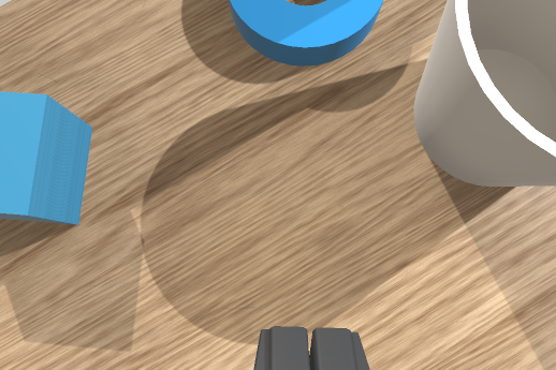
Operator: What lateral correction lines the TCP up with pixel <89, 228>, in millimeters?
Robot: Left by 83 mm.
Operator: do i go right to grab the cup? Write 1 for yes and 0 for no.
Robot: 1
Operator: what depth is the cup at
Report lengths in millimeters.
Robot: 207 mm.
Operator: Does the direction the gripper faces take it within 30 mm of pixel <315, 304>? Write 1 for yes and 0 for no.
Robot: 0
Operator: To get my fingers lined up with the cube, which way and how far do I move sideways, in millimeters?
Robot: Left by 100 mm.
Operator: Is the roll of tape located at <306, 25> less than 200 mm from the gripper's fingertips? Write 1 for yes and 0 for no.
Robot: 1
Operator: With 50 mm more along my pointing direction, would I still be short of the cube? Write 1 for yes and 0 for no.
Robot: 1
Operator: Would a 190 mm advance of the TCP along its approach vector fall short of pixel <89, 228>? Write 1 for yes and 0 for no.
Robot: 0
